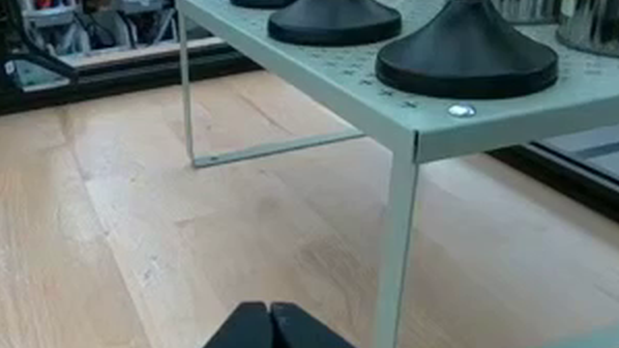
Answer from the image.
From the look of it, the spot at x=162, y=309 is 36.2 centimetres from the camera.
The vector from the spot at x=162, y=309 to the spot at x=94, y=23 has a length of 211.2 centimetres.
The spot at x=485, y=328 lies at roughly 35.4 centimetres from the camera.
The spot at x=607, y=40 and the spot at x=485, y=328 are 14.6 centimetres apart.
